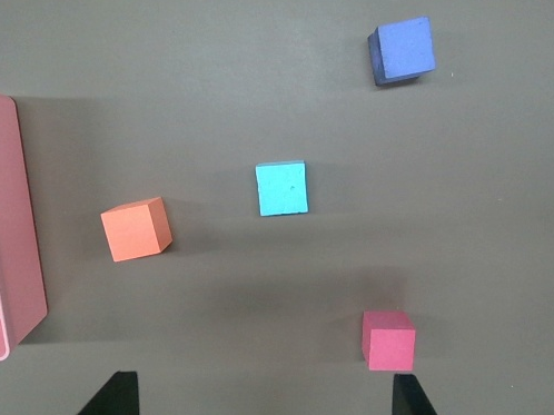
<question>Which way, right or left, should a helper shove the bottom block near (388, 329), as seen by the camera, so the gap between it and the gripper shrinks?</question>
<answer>left</answer>
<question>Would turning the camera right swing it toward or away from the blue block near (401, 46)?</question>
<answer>toward</answer>
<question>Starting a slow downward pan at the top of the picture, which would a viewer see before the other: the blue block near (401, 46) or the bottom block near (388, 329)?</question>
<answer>the blue block</answer>
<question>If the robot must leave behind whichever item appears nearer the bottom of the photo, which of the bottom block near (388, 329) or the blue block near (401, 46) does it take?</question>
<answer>the blue block</answer>
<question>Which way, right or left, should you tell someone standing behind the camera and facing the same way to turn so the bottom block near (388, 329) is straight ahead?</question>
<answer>right</answer>
